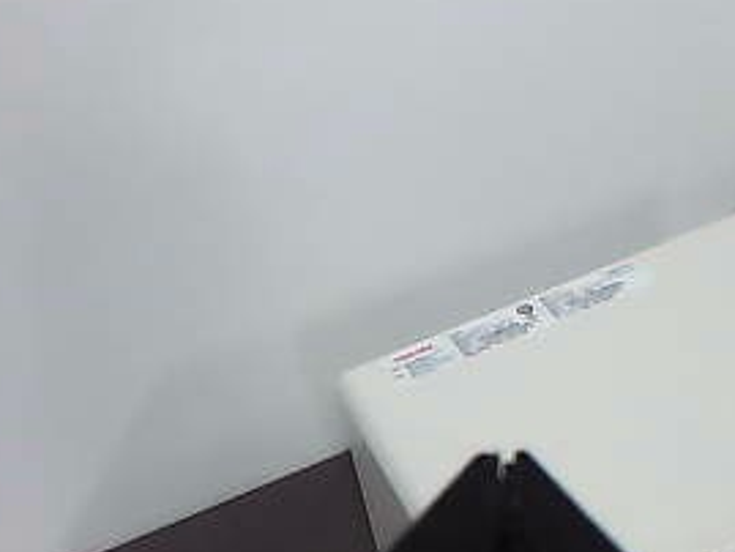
the surface at column 151, row 36 distance from lens: 71.1 cm
closer one (the surface at column 121, row 495, the surface at column 597, row 378): the surface at column 597, row 378
the surface at column 318, row 536–the surface at column 624, row 370 distance: 31.8 cm
the surface at column 121, row 495–the surface at column 498, row 433 distance: 36.9 cm
